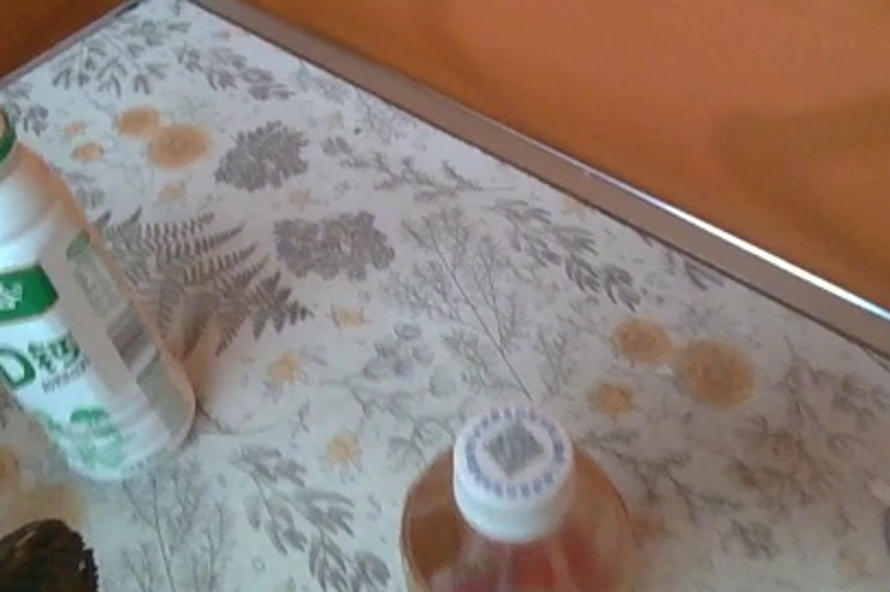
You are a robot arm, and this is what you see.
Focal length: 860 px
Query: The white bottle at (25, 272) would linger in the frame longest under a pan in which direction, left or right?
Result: left
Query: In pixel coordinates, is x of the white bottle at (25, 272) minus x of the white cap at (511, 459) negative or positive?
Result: negative
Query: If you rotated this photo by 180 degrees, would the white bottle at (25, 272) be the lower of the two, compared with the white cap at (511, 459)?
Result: yes
